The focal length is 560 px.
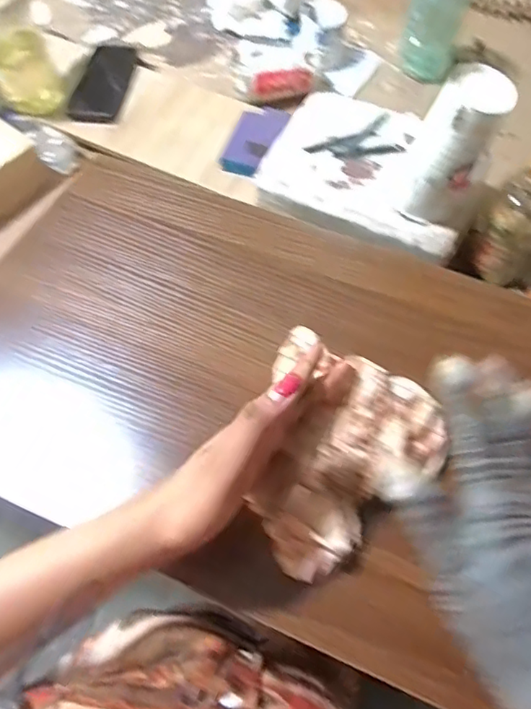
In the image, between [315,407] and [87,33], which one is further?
[87,33]

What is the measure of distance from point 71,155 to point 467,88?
23.04 inches

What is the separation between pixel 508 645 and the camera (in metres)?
0.259

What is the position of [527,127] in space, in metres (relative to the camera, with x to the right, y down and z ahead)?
(0.422, -0.367, 0.878)

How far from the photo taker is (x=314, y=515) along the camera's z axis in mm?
380

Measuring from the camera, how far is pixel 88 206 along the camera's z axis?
54.4 centimetres

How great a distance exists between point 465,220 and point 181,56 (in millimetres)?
587

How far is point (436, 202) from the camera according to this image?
667 millimetres

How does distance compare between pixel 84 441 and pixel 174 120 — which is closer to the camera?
pixel 84 441

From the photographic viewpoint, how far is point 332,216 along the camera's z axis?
0.681 meters

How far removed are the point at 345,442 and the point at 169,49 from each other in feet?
2.899

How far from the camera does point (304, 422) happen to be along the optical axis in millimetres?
400

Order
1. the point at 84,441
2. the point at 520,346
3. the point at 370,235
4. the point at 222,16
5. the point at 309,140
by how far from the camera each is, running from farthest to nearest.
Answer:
the point at 222,16
the point at 309,140
the point at 370,235
the point at 84,441
the point at 520,346

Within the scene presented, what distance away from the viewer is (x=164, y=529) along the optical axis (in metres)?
0.322

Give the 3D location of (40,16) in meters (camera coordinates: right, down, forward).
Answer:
(-0.350, -0.524, 0.852)

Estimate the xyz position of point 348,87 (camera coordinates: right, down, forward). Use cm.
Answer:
(14.0, -45.2, 92.4)

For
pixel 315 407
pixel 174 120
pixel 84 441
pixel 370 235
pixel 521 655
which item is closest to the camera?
pixel 521 655

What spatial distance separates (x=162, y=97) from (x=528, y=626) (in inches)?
34.51

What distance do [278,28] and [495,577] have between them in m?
0.956

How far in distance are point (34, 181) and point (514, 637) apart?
82.6cm

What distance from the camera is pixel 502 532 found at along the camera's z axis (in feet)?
0.896

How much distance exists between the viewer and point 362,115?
2.472 feet

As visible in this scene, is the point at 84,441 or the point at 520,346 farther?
the point at 84,441
